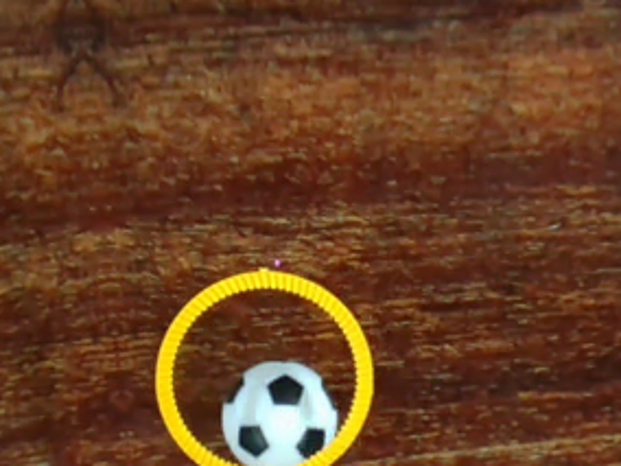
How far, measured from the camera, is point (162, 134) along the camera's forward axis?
0.318 meters

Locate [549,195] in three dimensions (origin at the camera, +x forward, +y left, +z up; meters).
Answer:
(0.327, -0.078, 0.012)

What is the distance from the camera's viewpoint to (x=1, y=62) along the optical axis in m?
0.314

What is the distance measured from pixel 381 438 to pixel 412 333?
0.036 meters

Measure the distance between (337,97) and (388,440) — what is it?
0.113m

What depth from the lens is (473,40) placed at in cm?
32.7

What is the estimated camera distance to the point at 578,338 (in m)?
0.327

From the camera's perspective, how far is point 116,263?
0.315 m

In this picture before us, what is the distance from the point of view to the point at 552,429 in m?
0.325

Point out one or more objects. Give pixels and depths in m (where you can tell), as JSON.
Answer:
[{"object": "bubble ring", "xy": [263, 370]}, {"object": "small black-and-white ball", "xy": [280, 414], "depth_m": 0.284}]

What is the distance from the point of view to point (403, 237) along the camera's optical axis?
0.323m

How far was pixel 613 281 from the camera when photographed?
32.8cm

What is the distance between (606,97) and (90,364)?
0.188m

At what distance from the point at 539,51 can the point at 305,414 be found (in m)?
0.141

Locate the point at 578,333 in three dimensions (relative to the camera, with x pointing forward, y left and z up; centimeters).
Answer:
(32.7, -8.8, -3.3)
